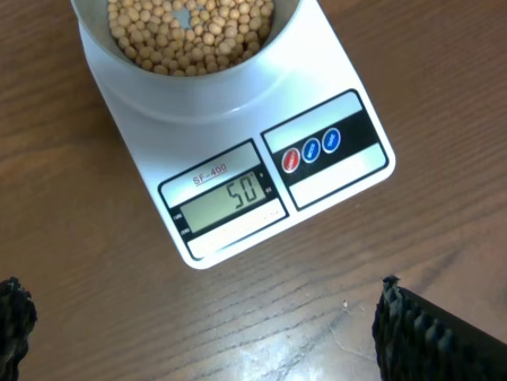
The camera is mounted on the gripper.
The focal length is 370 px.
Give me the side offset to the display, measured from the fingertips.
2.1 cm right
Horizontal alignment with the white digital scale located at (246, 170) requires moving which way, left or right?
right
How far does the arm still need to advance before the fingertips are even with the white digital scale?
14.0 cm
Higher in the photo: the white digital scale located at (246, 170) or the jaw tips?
the white digital scale located at (246, 170)
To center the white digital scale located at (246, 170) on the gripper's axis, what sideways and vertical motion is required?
2.6 cm right / 2.5 cm down
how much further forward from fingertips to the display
13.4 cm
